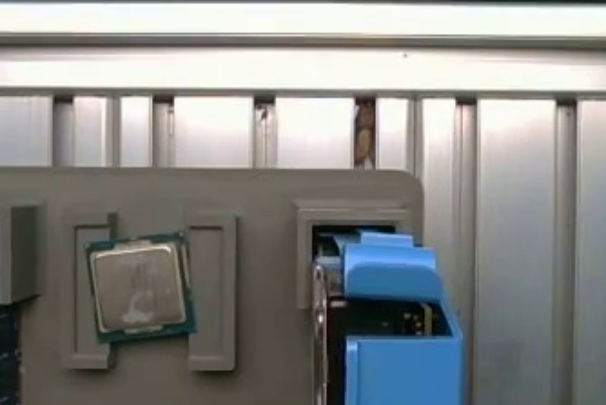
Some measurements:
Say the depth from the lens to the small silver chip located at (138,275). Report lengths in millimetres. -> 264 mm
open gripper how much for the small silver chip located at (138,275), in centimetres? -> 3 cm
